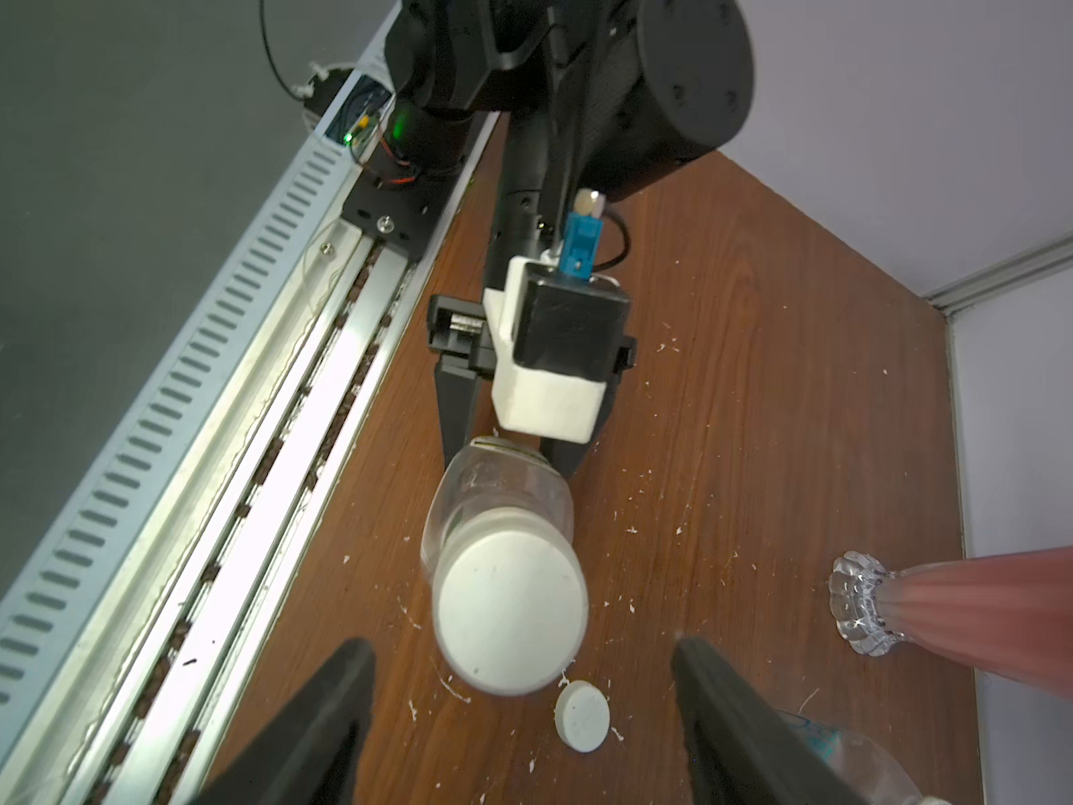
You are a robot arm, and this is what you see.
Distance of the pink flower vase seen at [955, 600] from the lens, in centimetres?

35.3 centimetres

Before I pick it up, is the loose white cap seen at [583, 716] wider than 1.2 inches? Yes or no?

yes

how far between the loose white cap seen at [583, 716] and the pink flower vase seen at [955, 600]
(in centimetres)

30.5 centimetres

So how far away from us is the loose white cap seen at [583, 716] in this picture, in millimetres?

336 millimetres

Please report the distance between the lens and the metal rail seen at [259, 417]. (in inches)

12.3 inches

